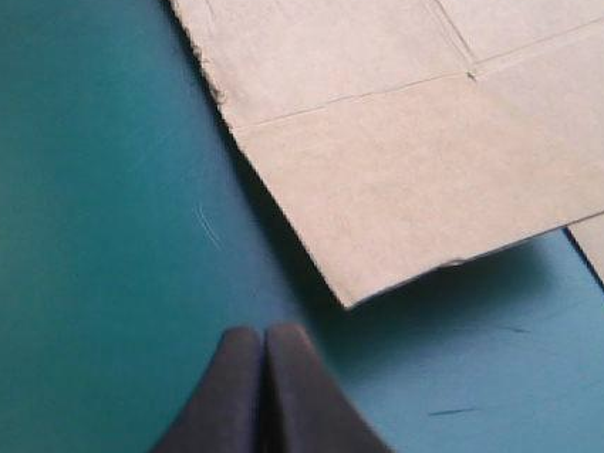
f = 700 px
Operator: What's the distance between the brown box at 417,172 and point 181,333, in cm? Number only.
Robot: 9.7
Operator: Estimate, in the real 3D scene, the distance from point 415,341 to point 410,375. [cm] Number only.
Robot: 1.1
Operator: what is distance of the brown box at 417,172 to the camera
[cm] Number only.
Robot: 23.9
Operator: Which has the larger distance to the camera, point 410,375 or point 583,67?
Robot: point 583,67
Operator: What depth would a depth sensor at the camera report for point 181,333, in cm? Number only.
Robot: 23.9
Operator: Give the depth of point 415,341 relative to the camera. [cm] Number only.
Robot: 23.5
